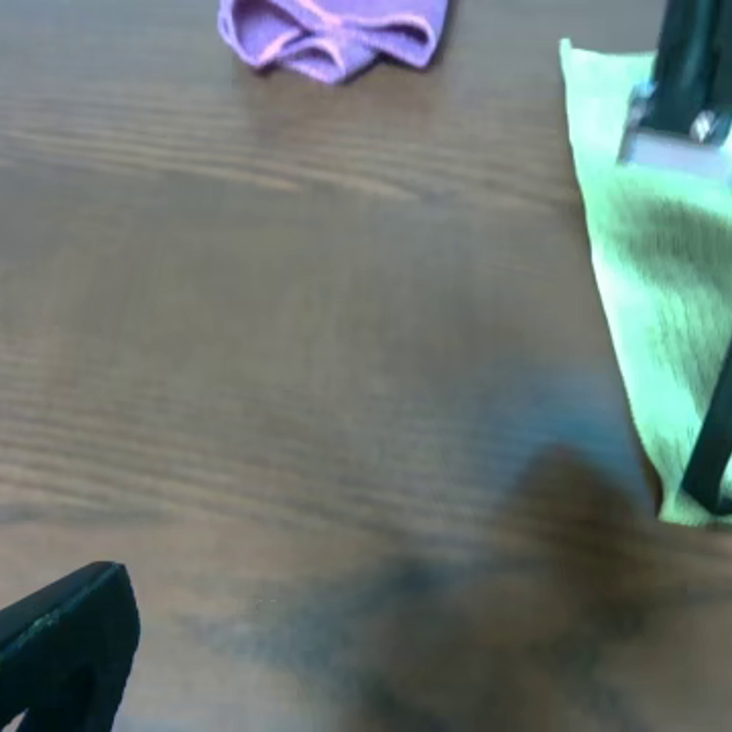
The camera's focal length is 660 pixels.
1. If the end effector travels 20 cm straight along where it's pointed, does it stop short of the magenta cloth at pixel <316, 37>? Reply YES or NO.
YES
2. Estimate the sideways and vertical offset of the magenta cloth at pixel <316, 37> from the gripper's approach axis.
left 6.7 cm, up 7.6 cm
